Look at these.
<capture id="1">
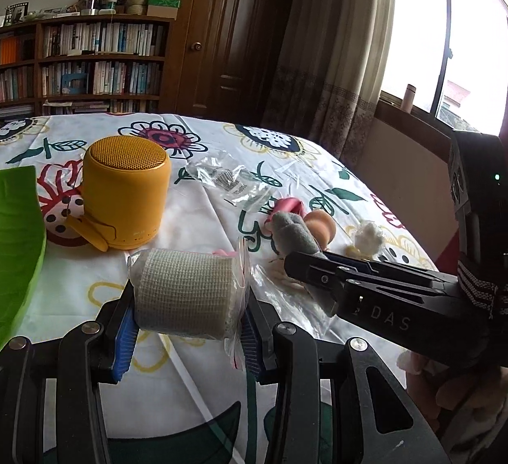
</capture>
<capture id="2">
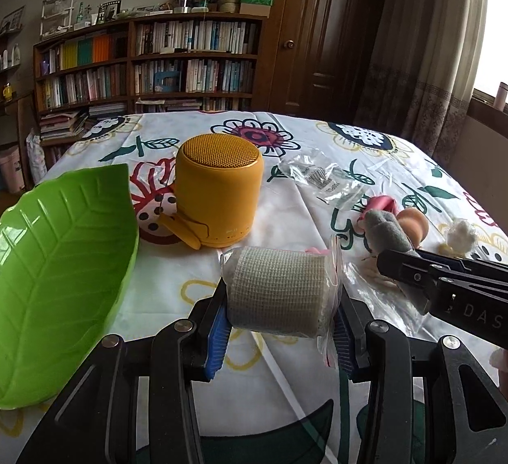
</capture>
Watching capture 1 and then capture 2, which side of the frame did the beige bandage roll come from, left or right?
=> left
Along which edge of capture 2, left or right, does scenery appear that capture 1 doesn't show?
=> left
